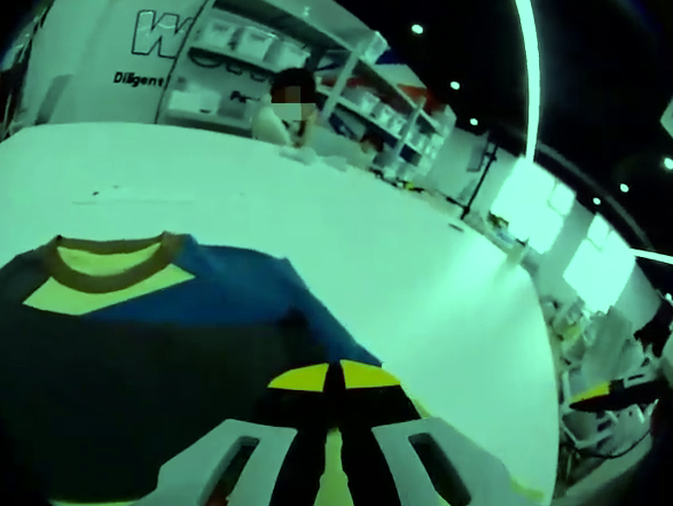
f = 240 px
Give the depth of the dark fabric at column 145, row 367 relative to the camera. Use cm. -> 9.3
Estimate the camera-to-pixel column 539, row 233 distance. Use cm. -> 402.6
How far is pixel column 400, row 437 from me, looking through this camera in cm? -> 5.1
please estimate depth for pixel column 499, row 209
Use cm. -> 470.4
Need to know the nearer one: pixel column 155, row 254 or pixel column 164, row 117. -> pixel column 155, row 254
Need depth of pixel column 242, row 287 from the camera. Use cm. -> 18.6
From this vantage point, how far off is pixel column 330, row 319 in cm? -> 19.3
